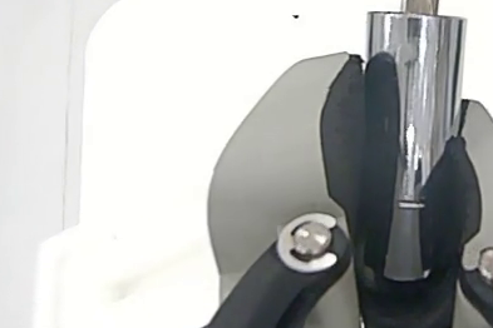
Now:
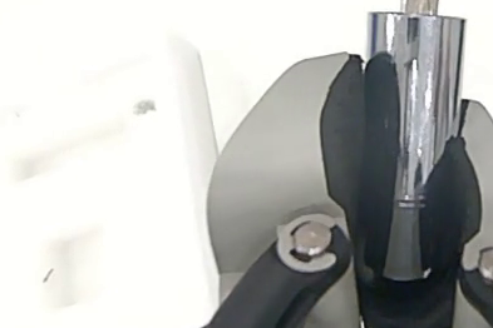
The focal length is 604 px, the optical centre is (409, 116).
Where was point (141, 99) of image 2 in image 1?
hidden
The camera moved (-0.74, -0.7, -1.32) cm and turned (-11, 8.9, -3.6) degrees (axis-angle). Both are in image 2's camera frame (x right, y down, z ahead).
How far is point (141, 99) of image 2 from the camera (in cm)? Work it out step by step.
Match in image 1: hidden, so can't triangulate
Depth ≈ 41.1 cm
